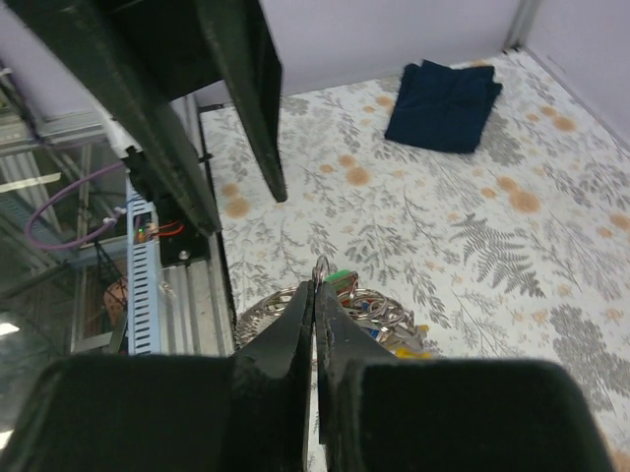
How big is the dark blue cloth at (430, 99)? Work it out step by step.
Physical size ≈ 17.2 cm
Endpoints: (399, 90), (487, 117)
Size in the image = √((487 - 399)² + (117 - 90)²) = 92 px
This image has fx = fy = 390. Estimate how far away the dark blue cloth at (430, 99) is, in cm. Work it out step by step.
Distance from the camera = focal length · physical size / size in the image = 390 · 17.2 / 92 = 72.9 cm
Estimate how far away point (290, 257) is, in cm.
55.7
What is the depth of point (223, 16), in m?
0.130
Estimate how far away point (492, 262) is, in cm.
54.5
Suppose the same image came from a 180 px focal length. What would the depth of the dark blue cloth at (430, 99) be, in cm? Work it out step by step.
Distance from the camera = focal length · physical size / size in the image = 180 · 17.2 / 92 = 33.7 cm
